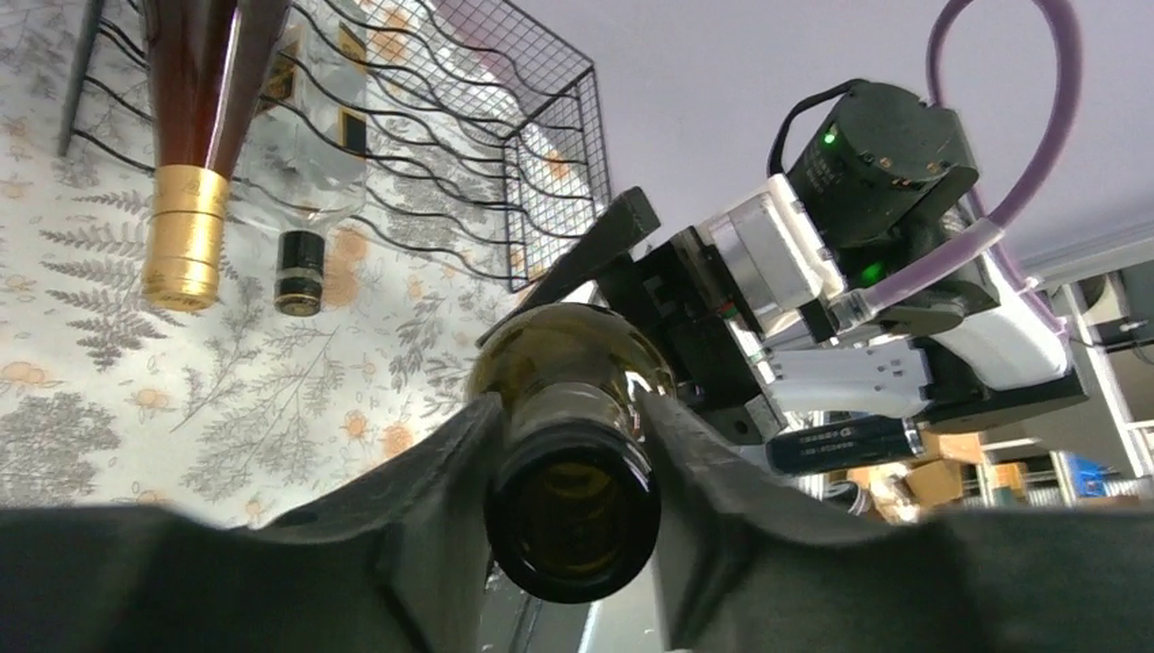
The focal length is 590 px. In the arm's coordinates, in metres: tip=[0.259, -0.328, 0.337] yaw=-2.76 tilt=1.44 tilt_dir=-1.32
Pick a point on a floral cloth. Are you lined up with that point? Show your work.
Floral cloth: at (218, 411)
Spot straight below the gripper: (199, 548)
Gap right in the image ≈ -0.013 m, ignoring height (the point only appears right of the landing spot because of the viewpoint)
Gap up in the image ≈ 0.083 m
Image right, in the arm's axes = (cos(yaw), sin(yaw)) = (cos(-2.76), sin(-2.76)) = (-0.928, -0.372)
Image up, in the arm's axes = (-sin(yaw), cos(yaw)) = (0.372, -0.928)
Move = gap right × image right + gap up × image up = -0.013 × (-0.928, -0.372) + 0.083 × (0.372, -0.928) = (0.043, -0.072) m
New position = tip + move = (0.259, -0.328) + (0.043, -0.072) = (0.302, -0.400) m
Length of the move = √(0.043² + (-0.072)²) = 0.084 m
Lined up (within 0.02 m)? 0.084 ≥ 0.02, so no
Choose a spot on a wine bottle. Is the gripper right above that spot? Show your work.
Wine bottle: at (302, 170)
Spot straight below the gripper: (199, 548)
Gap right in the image ≈ -0.024 m, ignoring height (the point only appears right of the landing spot because of the viewpoint)
Gap up in the image ≈ 0.237 m
Image right, in the arm's axes = (cos(yaw), sin(yaw)) = (cos(-2.76), sin(-2.76)) = (-0.928, -0.372)
Image up, in the arm's axes = (-sin(yaw), cos(yaw)) = (0.372, -0.928)
Move = gap right × image right + gap up × image up = -0.024 × (-0.928, -0.372) + 0.237 × (0.372, -0.928) = (0.110, -0.211) m
New position = tip + move = (0.259, -0.328) + (0.110, -0.211) = (0.369, -0.539) m
Length of the move = √(0.110² + (-0.211)²) = 0.238 m
Lined up (within 0.02 m)? 0.238 ≥ 0.02, so no
